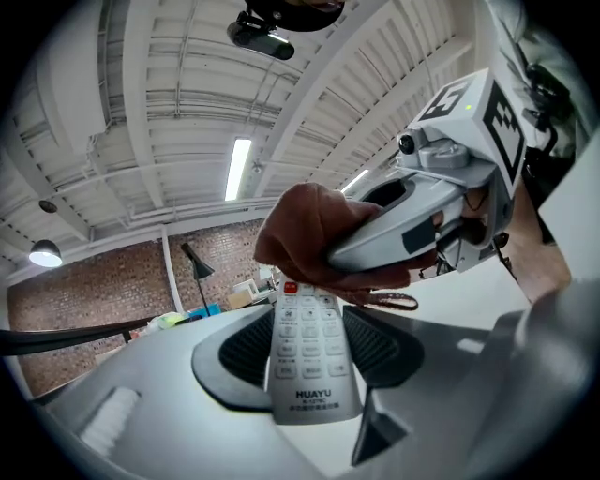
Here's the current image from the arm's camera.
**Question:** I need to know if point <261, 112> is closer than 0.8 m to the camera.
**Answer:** No.

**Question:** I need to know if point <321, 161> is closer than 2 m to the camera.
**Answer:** No.

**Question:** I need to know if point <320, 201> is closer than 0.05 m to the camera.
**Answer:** No.

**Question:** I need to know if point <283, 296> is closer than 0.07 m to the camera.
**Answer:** No.

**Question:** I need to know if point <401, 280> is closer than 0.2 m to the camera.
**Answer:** Yes.

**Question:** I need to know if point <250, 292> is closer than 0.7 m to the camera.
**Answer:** No.

